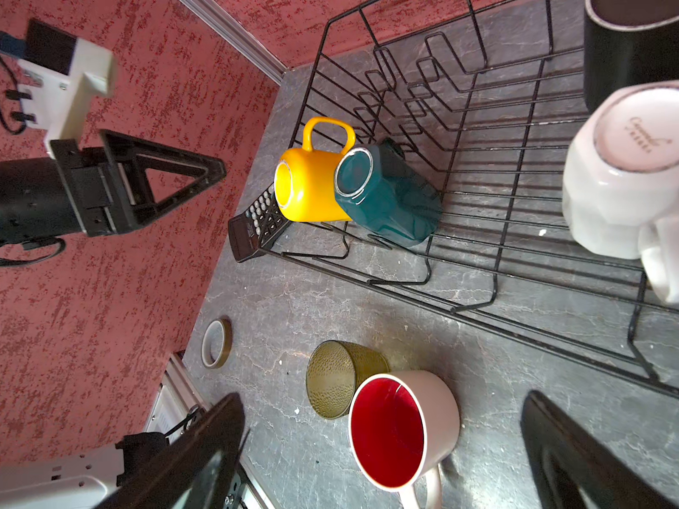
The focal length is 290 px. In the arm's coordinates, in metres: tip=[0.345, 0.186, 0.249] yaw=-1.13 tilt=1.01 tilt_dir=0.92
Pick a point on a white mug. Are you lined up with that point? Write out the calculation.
White mug: pixel (650, 154)
Spot straight below the gripper: (521, 382)
Gap right in the picture ≈ 0.108 m
Gap up in the picture ≈ 0.107 m
Picture right, in the arm's axes = (cos(yaw), sin(yaw)) = (cos(-1.13), sin(-1.13)) = (0.427, -0.904)
Picture up, in the arm's axes = (-sin(yaw), cos(yaw)) = (0.904, 0.427)
Move = gap right × picture right + gap up × picture up = 0.108 × (0.427, -0.904) + 0.107 × (0.904, 0.427) = (0.143, -0.052) m
New position = tip + move = (0.345, 0.186) + (0.143, -0.052) = (0.488, 0.134) m
Length of the move = √(0.143² + (-0.052)²) = 0.152 m
Lined up (within 0.02 m)? 0.152 ≥ 0.02, so no
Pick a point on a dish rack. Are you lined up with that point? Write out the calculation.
Dish rack: pixel (478, 103)
Spot straight below the gripper: (521, 382)
Gap right in the picture ≈ 0.006 m, ignoring height (the point only appears left of the landing spot because of the viewpoint)
Gap up in the picture ≈ 0.313 m
Picture right, in the arm's axes = (cos(yaw), sin(yaw)) = (cos(-1.13), sin(-1.13)) = (0.427, -0.904)
Picture up, in the arm's axes = (-sin(yaw), cos(yaw)) = (0.904, 0.427)
Move = gap right × picture right + gap up × picture up = 0.006 × (0.427, -0.904) + 0.313 × (0.904, 0.427) = (0.286, 0.128) m
New position = tip + move = (0.345, 0.186) + (0.286, 0.128) = (0.631, 0.314) m
Length of the move = √(0.286² + 0.128²) = 0.313 m
Lined up (within 0.02 m)? 0.313 ≥ 0.02, so no
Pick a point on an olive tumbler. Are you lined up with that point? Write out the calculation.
Olive tumbler: pixel (345, 363)
Spot straight below the gripper: (521, 382)
Gap right in the picture ≈ -0.151 m
Gap up in the picture ≈ 0.017 m
Picture right, in the arm's axes = (cos(yaw), sin(yaw)) = (cos(-1.13), sin(-1.13)) = (0.427, -0.904)
Picture up, in the arm's axes = (-sin(yaw), cos(yaw)) = (0.904, 0.427)
Move = gap right × picture right + gap up × picture up = -0.151 × (0.427, -0.904) + 0.017 × (0.904, 0.427) = (-0.049, 0.144) m
New position = tip + move = (0.345, 0.186) + (-0.049, 0.144) = (0.296, 0.330) m
Length of the move = √((-0.049)² + 0.144²) = 0.152 m
Lined up (within 0.02 m)? 0.152 ≥ 0.02, so no
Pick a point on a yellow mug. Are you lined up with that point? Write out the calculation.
Yellow mug: pixel (305, 170)
Spot straight below the gripper: (521, 382)
Gap right in the picture ≈ -0.154 m
Gap up in the picture ≈ 0.202 m
Picture right, in the arm's axes = (cos(yaw), sin(yaw)) = (cos(-1.13), sin(-1.13)) = (0.427, -0.904)
Picture up, in the arm's axes = (-sin(yaw), cos(yaw)) = (0.904, 0.427)
Move = gap right × picture right + gap up × picture up = -0.154 × (0.427, -0.904) + 0.202 × (0.904, 0.427) = (0.117, 0.225) m
New position = tip + move = (0.345, 0.186) + (0.117, 0.225) = (0.462, 0.411) m
Length of the move = √(0.117² + 0.225²) = 0.254 m
Lined up (within 0.02 m)? 0.254 ≥ 0.02, so no
